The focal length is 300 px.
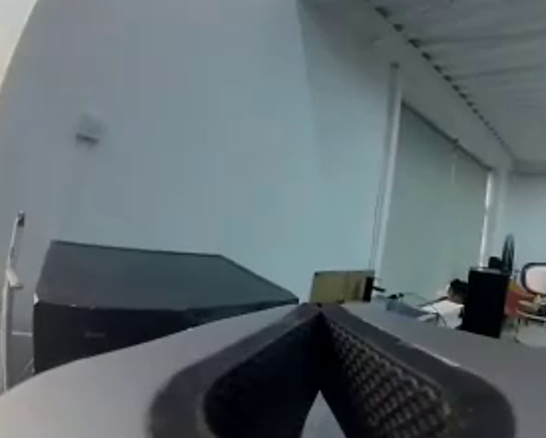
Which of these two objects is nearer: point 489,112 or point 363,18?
point 363,18

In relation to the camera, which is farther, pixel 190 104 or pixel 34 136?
pixel 190 104

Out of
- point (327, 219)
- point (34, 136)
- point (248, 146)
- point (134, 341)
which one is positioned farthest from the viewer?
point (327, 219)

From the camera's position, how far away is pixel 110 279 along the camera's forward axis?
71.6 centimetres

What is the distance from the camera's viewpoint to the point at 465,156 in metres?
3.861

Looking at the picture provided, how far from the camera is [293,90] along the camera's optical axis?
1.664 metres

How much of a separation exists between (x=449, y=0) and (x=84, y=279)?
2519mm

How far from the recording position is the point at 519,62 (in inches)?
75.78

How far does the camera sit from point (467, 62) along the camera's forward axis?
2.215 meters

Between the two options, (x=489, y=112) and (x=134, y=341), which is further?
(x=489, y=112)

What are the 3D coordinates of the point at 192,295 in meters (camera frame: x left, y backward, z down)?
(0.194, -0.732, 0.187)

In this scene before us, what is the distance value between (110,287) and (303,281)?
55.05 inches

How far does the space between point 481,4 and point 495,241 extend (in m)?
4.536

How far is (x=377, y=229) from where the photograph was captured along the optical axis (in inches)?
90.72

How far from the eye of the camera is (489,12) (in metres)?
1.498

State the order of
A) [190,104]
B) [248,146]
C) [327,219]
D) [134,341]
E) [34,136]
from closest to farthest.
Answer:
1. [134,341]
2. [34,136]
3. [190,104]
4. [248,146]
5. [327,219]

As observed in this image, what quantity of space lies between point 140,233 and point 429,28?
8.280 feet

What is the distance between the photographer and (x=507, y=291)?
92.57 inches

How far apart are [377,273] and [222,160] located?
1576 mm

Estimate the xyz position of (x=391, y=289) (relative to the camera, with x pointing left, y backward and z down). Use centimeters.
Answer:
(-117.2, -291.0, 74.5)

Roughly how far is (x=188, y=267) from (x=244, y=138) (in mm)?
804

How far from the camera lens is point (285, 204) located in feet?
5.763

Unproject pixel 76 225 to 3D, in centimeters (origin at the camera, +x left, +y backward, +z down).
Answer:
(80.0, -115.5, 5.3)
